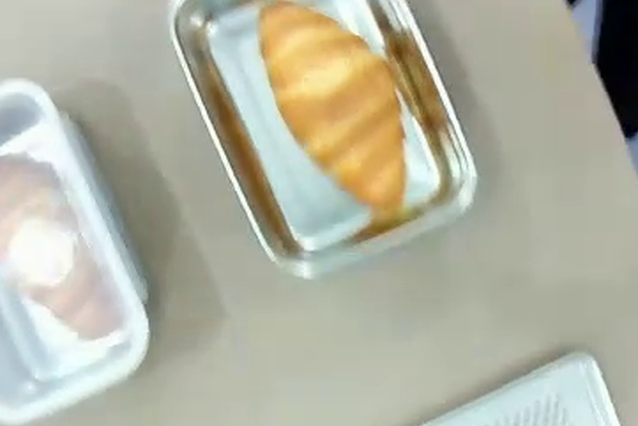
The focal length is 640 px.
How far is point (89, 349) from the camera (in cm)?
40.5
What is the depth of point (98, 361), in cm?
39.7
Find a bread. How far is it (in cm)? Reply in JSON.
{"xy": [334, 91], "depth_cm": 34.3}
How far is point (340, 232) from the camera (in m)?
0.400
